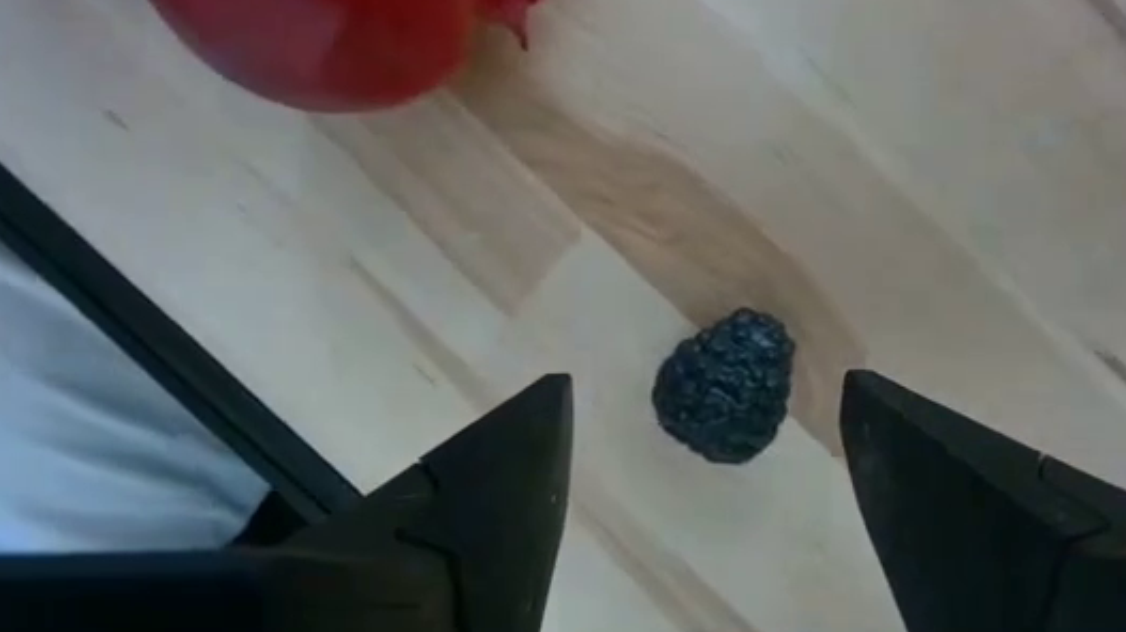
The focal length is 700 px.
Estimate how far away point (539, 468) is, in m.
0.08
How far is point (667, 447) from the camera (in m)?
0.15
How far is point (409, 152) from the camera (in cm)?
13.9
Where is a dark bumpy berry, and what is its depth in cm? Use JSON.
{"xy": [725, 381], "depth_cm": 12.1}
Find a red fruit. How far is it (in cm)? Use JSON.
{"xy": [330, 3], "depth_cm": 9.1}
